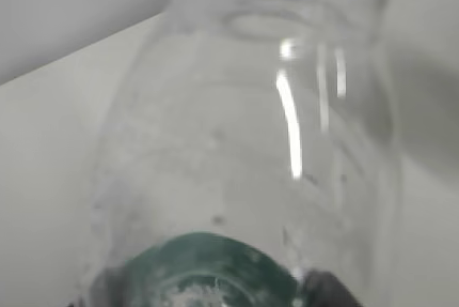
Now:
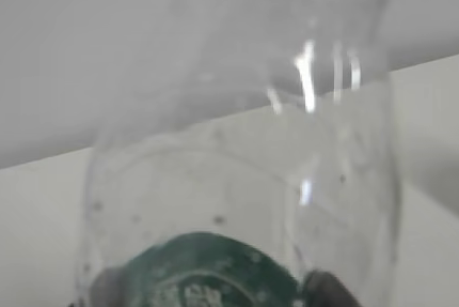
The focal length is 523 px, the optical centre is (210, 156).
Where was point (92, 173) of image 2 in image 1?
[106, 75]
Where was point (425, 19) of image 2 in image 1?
out of view
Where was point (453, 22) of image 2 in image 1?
out of view
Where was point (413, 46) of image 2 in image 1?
out of view
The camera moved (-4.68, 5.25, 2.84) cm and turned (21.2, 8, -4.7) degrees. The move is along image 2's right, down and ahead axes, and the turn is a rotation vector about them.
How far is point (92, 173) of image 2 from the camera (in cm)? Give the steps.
In image 1: (106, 75)
Lens distortion: small
Corrected for the turn = (106, 75) rotated by (-21.2, -8, 4.7) degrees = (25, 260)
Disparity in y = 260 - 173 = 87 px
Pixels from centre = 260 - 156 = 104 px
Depth = (focal length * move down - pixels from centre * move ahead) / disparity = (523 * 5.25 - 104 * 2.84) / 87 = (2745.75 - 295.36) / 87 = 2450.39 / 87 = 28.2 cm
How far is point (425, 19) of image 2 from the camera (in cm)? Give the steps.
In image 1: out of view, so can't triangulate
Depth: about 51.9 cm
